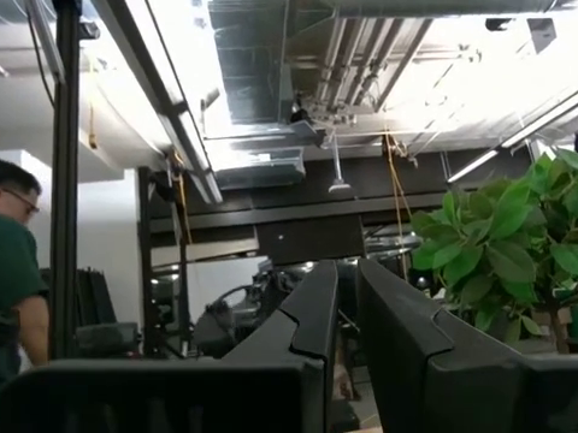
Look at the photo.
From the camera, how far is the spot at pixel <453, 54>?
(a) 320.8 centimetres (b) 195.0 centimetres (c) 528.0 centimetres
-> (a) 320.8 centimetres
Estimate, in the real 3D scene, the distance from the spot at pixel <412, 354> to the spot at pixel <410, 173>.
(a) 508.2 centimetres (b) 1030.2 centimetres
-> (a) 508.2 centimetres
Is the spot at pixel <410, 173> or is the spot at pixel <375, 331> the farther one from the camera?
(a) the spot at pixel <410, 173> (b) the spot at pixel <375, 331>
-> (a) the spot at pixel <410, 173>
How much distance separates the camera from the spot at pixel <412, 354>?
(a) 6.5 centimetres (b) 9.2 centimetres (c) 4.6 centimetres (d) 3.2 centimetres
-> (a) 6.5 centimetres
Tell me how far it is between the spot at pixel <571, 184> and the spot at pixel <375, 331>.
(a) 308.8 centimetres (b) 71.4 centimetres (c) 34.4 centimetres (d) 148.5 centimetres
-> (c) 34.4 centimetres
